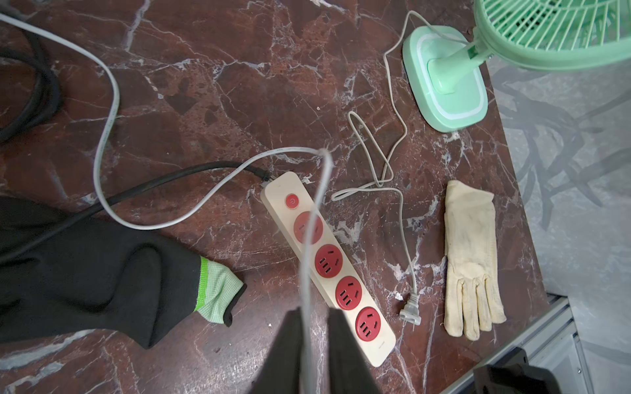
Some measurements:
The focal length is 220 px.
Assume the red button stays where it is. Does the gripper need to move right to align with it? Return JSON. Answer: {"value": false}
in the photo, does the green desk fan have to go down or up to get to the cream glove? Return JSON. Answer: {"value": "down"}
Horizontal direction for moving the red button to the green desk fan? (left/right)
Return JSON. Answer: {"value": "right"}
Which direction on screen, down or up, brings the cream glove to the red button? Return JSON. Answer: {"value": "up"}
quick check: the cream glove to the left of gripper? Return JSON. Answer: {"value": false}
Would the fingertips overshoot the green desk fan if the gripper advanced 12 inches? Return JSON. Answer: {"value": true}
